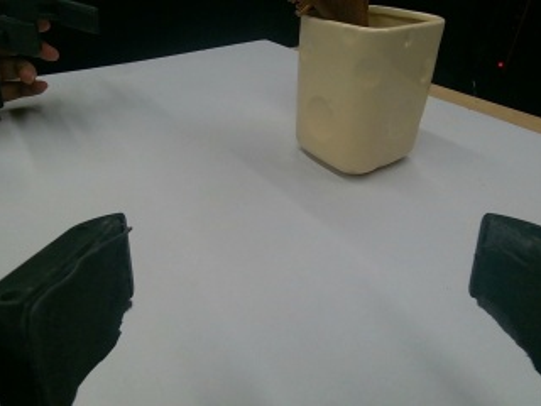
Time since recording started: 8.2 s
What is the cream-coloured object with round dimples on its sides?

It is a squarish cup or pot with something brown inside.

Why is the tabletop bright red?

The tabletop isn't red; it is white or pale grey.

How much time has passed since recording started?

8.2 seconds have passed since recording started.

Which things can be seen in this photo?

Gripper jaws, a container holding something brown, a tabletop, part of a hand

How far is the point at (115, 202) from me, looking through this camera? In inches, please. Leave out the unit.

10.5

